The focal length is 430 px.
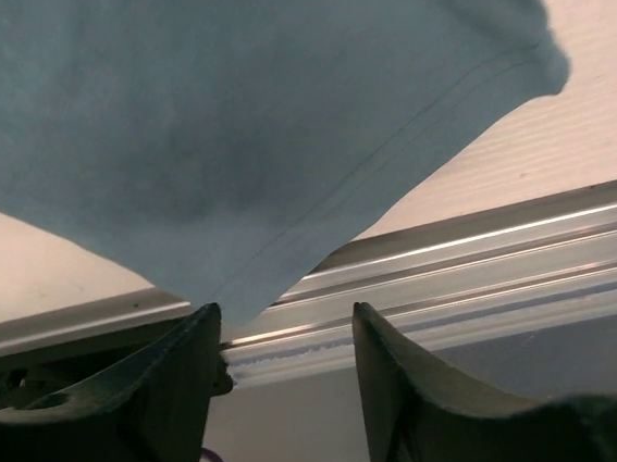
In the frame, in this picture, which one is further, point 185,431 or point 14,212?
point 14,212

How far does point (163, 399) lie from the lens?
8.2cm

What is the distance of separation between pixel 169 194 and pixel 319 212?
0.206 ft

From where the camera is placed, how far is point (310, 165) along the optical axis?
0.168 meters

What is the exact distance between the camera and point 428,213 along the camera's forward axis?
190 millimetres

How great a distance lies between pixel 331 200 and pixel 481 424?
0.141m

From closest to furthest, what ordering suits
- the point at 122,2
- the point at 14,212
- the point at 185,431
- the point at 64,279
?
the point at 185,431 → the point at 122,2 → the point at 14,212 → the point at 64,279

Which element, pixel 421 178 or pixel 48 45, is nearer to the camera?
pixel 48 45

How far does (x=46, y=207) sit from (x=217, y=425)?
7.57 inches

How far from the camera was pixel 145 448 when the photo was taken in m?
0.073

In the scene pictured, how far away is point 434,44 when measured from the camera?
0.137 meters

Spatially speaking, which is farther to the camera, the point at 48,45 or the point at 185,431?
the point at 48,45

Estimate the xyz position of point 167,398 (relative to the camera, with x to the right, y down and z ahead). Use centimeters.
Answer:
(-2.8, 3.4, 8.5)

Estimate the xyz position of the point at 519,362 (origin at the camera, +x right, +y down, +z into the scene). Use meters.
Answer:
(0.140, 0.087, 0.277)

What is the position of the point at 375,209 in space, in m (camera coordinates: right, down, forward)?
(0.029, -0.009, 0.184)

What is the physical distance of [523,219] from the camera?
19.4 cm

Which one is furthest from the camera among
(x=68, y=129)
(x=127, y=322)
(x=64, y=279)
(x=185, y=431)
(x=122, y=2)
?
(x=127, y=322)

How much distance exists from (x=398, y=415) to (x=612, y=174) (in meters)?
0.165

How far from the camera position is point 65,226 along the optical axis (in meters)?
0.180

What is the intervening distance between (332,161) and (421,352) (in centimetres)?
9.1

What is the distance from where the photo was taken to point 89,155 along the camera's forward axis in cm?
15.6

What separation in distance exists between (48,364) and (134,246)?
0.102 meters

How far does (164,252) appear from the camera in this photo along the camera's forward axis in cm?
19.5
